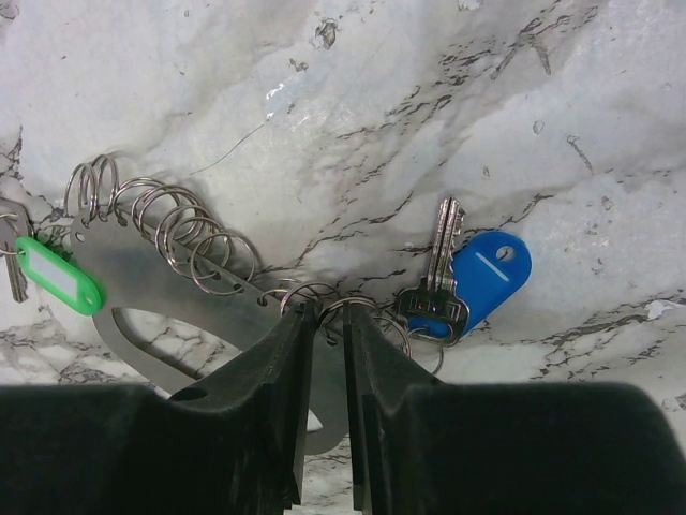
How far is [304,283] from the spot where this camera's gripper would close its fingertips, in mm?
17

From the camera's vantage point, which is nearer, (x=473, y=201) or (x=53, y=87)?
(x=473, y=201)

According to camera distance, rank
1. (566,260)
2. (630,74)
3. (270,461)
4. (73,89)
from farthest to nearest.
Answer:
(73,89) → (566,260) → (630,74) → (270,461)

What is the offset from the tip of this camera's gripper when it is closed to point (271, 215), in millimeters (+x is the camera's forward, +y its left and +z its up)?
(3, 21, 36)

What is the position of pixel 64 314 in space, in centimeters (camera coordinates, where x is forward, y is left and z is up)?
(19.8, 13.4, -2.6)

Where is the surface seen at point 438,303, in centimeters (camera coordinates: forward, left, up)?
(14.5, -3.2, -1.5)

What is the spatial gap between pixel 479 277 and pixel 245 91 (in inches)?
3.88

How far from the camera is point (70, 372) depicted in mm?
213

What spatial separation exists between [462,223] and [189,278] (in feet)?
0.35

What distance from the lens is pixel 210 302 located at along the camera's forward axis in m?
0.17

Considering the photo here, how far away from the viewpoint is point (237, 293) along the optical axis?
0.534 ft

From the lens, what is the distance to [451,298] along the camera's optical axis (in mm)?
144

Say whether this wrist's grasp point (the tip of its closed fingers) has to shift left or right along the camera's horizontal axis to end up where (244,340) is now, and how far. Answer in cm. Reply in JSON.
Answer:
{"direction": "left", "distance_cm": 3.5}

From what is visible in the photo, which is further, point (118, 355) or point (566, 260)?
point (118, 355)

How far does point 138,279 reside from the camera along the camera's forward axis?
0.17 metres

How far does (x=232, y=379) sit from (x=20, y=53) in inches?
6.13

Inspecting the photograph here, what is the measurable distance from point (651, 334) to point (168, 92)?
181mm

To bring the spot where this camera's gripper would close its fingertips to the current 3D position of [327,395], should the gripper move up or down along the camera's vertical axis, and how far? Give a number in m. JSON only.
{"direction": "down", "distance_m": 0.035}

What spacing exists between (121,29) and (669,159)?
175mm

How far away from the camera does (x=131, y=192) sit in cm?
16.5

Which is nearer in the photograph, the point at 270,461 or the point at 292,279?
the point at 270,461

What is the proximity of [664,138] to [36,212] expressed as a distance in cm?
23.1

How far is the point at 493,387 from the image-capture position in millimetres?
33

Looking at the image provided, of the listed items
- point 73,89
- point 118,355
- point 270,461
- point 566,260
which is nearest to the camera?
point 270,461

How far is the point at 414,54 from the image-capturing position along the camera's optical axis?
0.12 m

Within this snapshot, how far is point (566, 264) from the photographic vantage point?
133 mm

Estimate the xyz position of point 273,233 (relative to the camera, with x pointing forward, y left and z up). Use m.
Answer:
(0.155, 0.027, 0.010)
